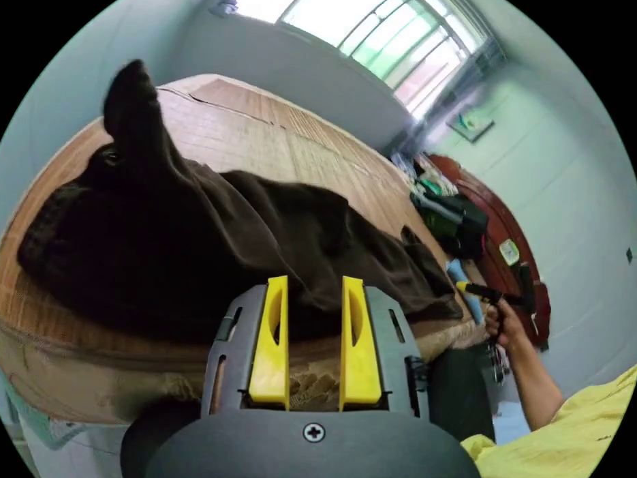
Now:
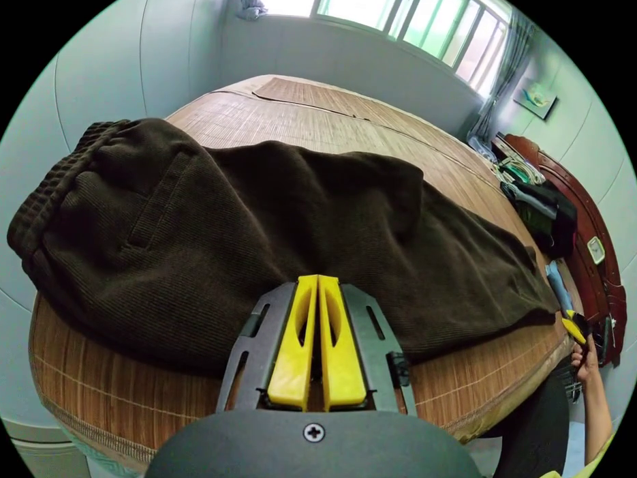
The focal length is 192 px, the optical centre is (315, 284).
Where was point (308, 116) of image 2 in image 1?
[232, 123]
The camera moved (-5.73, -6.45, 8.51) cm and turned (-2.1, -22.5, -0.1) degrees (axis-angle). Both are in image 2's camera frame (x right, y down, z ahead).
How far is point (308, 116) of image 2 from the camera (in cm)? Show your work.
In image 1: (232, 123)
Lens distortion: too large to triangulate
Depth by eye ≈ 44.5 cm
